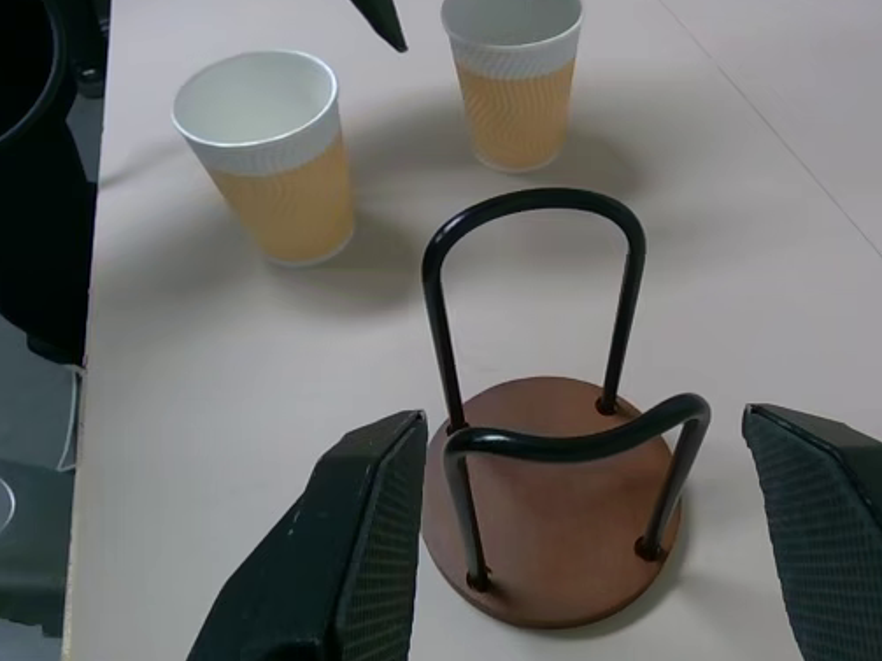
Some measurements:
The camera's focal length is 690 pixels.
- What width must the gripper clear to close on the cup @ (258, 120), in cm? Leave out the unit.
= 6.6
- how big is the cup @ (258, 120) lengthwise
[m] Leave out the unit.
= 0.101
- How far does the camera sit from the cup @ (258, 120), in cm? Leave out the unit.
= 34.2
